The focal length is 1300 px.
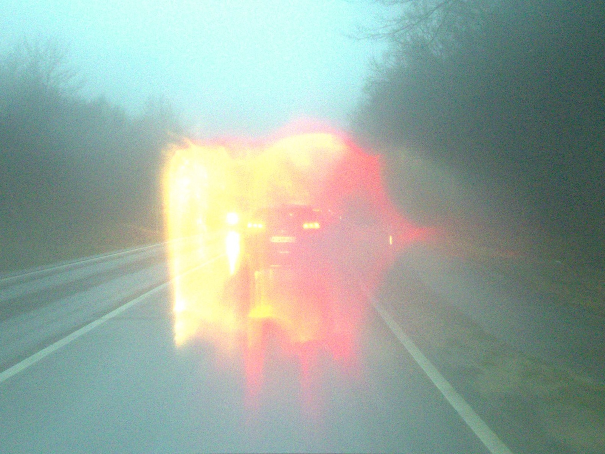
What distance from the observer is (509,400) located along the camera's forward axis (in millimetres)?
10577

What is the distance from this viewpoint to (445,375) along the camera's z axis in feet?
39.0

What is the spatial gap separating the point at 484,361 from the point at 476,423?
3973mm

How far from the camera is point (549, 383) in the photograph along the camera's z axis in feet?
37.3

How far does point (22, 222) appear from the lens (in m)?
30.1

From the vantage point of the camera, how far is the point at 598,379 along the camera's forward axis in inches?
447

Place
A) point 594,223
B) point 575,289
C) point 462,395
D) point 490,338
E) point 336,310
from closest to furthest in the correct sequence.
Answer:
point 462,395 < point 490,338 < point 575,289 < point 336,310 < point 594,223

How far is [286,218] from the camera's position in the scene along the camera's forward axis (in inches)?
970

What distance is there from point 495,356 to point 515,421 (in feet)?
12.7

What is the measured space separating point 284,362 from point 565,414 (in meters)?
14.9

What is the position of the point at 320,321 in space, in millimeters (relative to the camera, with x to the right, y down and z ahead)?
(336, 1786, 24644)

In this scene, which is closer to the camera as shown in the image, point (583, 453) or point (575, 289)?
point (583, 453)

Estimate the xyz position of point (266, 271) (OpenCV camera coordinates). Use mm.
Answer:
(-686, 842, 24747)

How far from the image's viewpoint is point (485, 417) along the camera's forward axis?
9324 mm

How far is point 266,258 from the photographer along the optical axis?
2468 cm

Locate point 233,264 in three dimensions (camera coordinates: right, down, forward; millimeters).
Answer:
(-1305, 714, 24643)

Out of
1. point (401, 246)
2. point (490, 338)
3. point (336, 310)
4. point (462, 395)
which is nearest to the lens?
point (462, 395)

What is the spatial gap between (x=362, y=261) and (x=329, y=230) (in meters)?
0.86

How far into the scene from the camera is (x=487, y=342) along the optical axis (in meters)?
14.6

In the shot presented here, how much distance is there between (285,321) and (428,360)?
11808 mm

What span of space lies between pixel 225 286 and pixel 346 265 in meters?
2.34

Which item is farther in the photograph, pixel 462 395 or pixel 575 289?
pixel 575 289

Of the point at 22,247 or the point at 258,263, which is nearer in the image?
the point at 258,263
